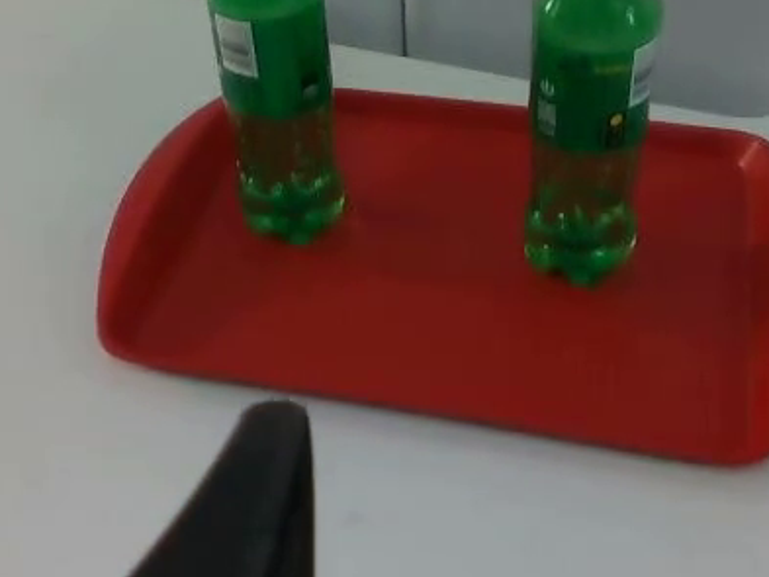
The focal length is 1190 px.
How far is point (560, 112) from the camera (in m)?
0.585
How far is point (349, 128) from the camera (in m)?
0.780
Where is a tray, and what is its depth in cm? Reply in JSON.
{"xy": [413, 310], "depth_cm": 64.3}
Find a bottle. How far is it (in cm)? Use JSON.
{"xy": [595, 2], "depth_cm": 55.0}
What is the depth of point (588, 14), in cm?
55.1
